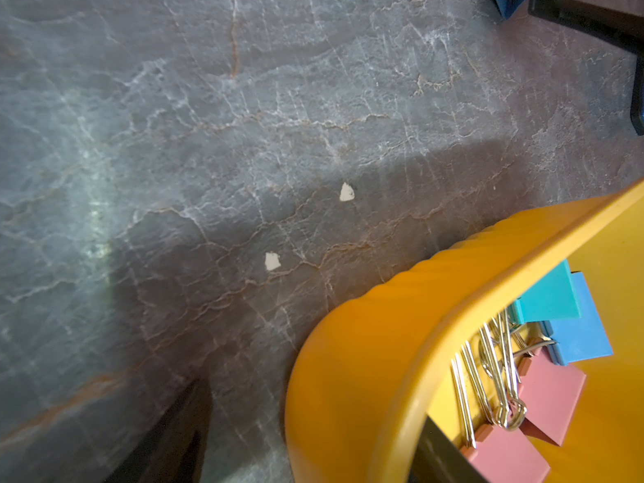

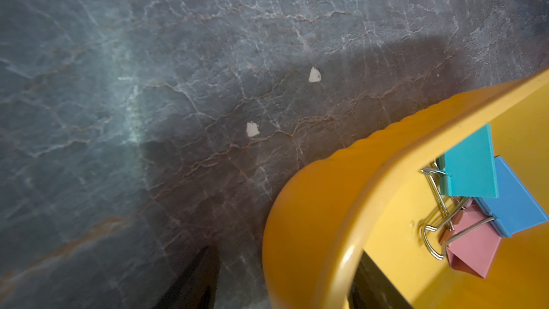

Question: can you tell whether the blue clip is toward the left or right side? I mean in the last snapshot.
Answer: right

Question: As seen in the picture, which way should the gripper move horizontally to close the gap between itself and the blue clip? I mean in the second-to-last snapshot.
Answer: right

